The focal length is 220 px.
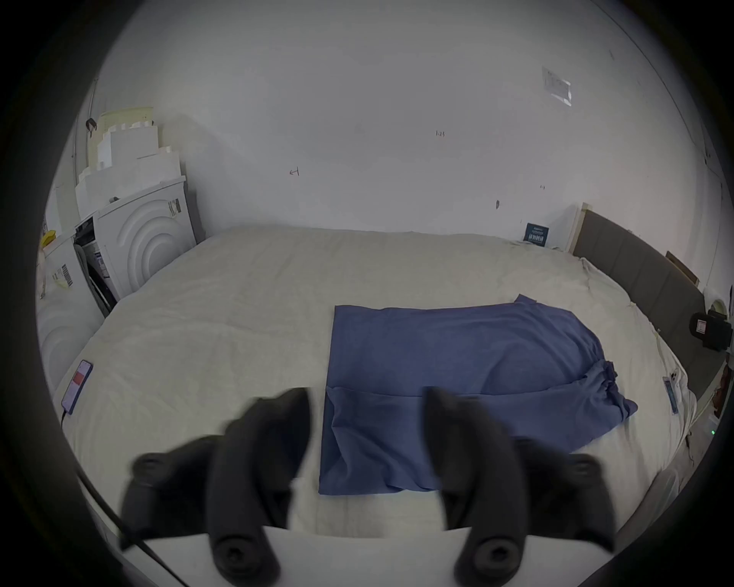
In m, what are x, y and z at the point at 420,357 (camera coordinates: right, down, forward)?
(0.091, 0.110, 0.355)

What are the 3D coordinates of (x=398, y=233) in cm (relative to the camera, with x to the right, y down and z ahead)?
(14.4, -28.7, 99.0)

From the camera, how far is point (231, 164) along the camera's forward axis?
0.815 metres

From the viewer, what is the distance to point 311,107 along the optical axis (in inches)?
26.92

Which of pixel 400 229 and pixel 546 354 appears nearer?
pixel 546 354

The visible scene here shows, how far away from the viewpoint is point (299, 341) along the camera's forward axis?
37.5cm

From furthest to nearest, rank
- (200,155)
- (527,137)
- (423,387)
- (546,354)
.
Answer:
(200,155) → (527,137) → (546,354) → (423,387)

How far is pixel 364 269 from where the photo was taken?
2.006 ft

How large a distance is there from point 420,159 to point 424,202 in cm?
19.9

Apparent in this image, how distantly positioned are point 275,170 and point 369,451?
108.4 centimetres

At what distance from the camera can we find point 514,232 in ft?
3.159

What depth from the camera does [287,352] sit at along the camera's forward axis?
351 mm

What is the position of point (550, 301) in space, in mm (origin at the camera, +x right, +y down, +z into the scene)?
(553, 23, 503)

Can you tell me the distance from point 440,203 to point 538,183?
58.6cm

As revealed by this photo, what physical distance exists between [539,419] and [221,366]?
54.6 cm

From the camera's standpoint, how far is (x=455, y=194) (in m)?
0.885

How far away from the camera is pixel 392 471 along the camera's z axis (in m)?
0.206

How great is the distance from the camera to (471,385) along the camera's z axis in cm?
30.7

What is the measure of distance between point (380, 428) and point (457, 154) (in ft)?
3.386

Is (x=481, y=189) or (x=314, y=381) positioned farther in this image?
(x=481, y=189)

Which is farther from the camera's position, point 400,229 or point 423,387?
point 400,229

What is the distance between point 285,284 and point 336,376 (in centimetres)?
30.4

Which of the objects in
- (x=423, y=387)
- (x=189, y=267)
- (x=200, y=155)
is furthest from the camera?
(x=200, y=155)
